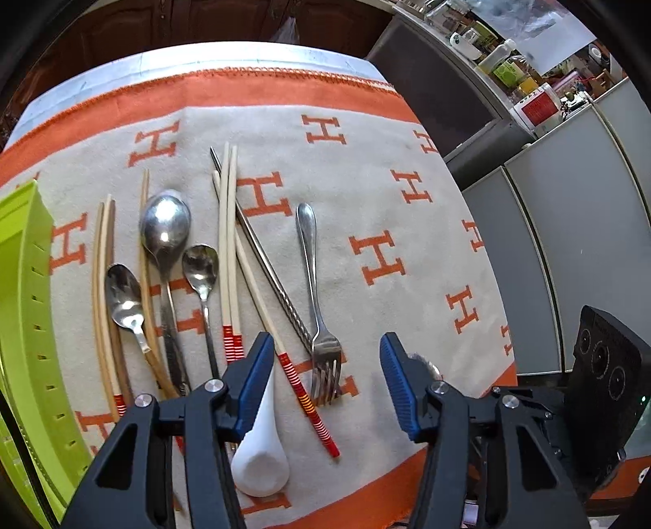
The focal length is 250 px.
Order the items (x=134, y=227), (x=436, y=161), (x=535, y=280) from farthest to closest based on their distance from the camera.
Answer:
(x=535, y=280), (x=436, y=161), (x=134, y=227)

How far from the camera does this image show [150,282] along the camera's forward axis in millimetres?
141

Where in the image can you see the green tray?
(24, 326)

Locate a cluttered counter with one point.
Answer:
[529,73]

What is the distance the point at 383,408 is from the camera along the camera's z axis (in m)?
0.178

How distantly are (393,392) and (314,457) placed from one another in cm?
10.9

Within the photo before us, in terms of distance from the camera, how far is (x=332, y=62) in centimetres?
30.4

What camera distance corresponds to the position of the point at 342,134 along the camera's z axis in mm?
244

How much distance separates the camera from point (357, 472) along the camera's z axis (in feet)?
0.506

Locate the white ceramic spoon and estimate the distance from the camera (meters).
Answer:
[260, 452], 0.122 meters

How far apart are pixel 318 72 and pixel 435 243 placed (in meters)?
0.291

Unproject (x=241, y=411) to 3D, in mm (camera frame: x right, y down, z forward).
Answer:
(-27, 44, 70)

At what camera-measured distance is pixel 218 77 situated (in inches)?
8.06

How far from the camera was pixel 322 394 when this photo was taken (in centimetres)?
16.4

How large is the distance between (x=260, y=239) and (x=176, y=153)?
113 millimetres

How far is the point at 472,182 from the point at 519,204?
165mm

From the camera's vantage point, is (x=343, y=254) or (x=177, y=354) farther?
(x=343, y=254)

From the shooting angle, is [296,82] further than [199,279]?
Yes

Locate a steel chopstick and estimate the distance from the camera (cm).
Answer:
(268,273), 17.3 cm

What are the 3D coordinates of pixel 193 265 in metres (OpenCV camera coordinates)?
(-0.086, -0.007, 0.148)

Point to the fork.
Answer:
(319,322)

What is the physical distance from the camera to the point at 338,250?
202 mm
